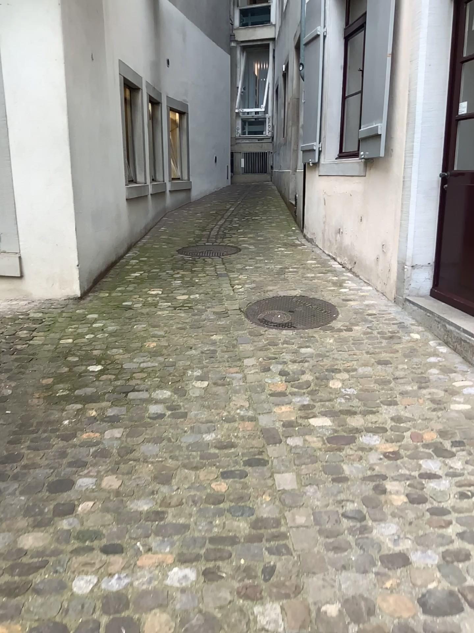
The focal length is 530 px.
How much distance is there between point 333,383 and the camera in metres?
2.97

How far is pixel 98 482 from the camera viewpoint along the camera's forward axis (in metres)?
2.21

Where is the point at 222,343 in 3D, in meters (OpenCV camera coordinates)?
(-0.09, 0.23, 3.54)

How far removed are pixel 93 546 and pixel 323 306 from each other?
265 cm

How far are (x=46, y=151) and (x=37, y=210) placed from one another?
0.50 metres

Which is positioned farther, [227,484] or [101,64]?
[101,64]

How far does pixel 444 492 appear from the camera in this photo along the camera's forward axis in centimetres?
209

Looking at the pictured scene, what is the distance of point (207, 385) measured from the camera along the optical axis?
3006 millimetres

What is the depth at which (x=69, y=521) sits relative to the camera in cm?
201

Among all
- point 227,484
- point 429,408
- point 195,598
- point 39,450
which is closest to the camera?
point 195,598

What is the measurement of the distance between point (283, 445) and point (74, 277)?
109 inches

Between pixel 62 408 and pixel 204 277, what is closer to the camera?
pixel 62 408

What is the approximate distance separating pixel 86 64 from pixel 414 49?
8.66 ft

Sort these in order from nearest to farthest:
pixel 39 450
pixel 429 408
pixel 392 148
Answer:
pixel 39 450
pixel 429 408
pixel 392 148

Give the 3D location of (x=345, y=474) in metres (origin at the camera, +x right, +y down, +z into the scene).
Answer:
(0.46, 0.69, 2.21)

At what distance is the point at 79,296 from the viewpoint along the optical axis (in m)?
4.57

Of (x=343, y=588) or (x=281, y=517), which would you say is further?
(x=281, y=517)

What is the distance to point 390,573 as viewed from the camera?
174cm

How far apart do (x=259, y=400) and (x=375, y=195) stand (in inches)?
95.0

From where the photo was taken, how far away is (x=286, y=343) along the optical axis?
3.50 m

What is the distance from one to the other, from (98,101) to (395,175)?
271 centimetres

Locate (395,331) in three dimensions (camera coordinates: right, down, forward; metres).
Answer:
(1.09, 0.15, 3.60)

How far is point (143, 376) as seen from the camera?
10.3 ft
